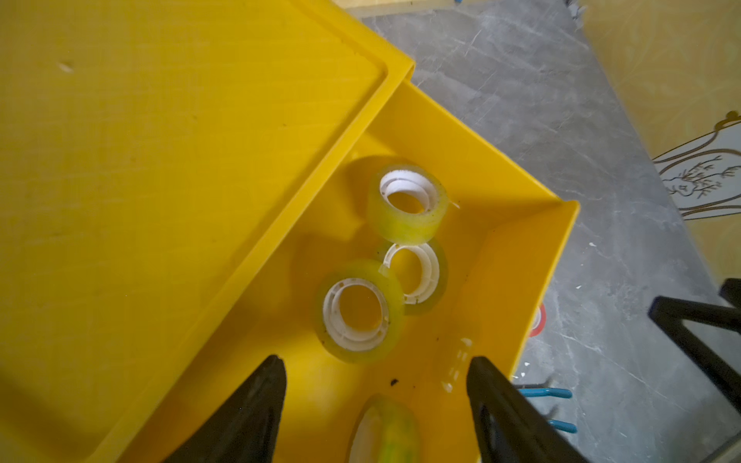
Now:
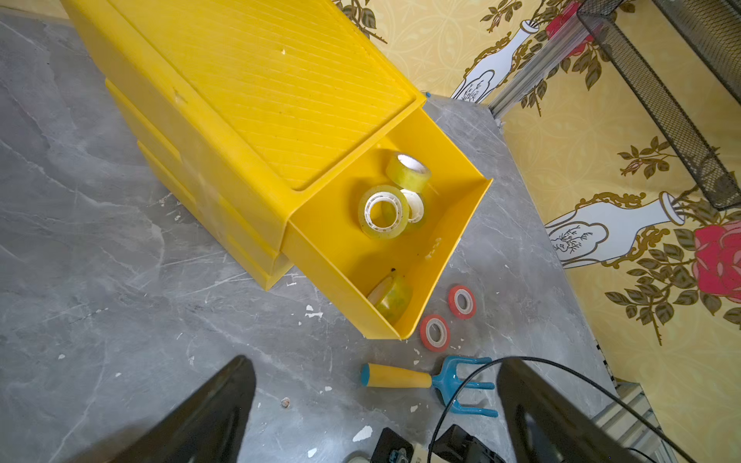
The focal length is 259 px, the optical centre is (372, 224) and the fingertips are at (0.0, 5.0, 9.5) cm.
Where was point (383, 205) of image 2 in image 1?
[358, 290]
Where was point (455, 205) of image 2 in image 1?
[503, 231]
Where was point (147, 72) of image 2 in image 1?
out of view
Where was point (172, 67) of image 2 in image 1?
out of view
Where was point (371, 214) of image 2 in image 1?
[340, 310]
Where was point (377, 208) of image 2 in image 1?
[349, 296]
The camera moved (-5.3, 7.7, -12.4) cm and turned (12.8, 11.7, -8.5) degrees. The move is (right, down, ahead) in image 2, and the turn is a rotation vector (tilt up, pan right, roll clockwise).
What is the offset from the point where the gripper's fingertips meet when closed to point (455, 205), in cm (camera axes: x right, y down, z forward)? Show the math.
In image 1: (503, 231)
Lens distortion: small
Without the rotation = (503, 231) rotated by (-12.8, -11.7, 8.5) degrees = (439, 302)
Disparity in y = 302 − 205 = 97 px
Pixels from centre = 302 − 224 = 78 px
Depth = (focal length × move down − pixels from centre × move ahead) ÷ disparity = (259 × 7.7 − 78 × (-12.4)) ÷ 97 = (1994.3 − (-967.2)) ÷ 97 = 2961.5 ÷ 97 = 30.5 cm
Right of the camera = (x − centre x) × depth ÷ focal length = (455 − 372) × 30.5 ÷ 259 = 9.8 cm
Down from the camera = (y − centre y) × depth ÷ focal length = (205 − 224) × 30.5 ÷ 259 = -2.2 cm
Offset = (right, down, depth) − fingertips = (9.8, -2.2, 30.5) − (0.0, 5.0, 9.5) = (9.8, -7.2, 21.0) cm
Would closing now pinch that exact spot? no
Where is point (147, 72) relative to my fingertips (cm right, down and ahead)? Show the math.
In image 1: out of view, so can't triangulate
Depth by eye ≈ 15.8 cm
Right of the camera ≈ -13.8 cm
Down from the camera ≈ -8.7 cm
Offset = (right, down, depth) − fingertips = (-13.8, -8.7, 15.8) − (0.0, 5.0, 9.5) = (-13.8, -13.7, 6.3) cm
Would closing now pinch that exact spot? no
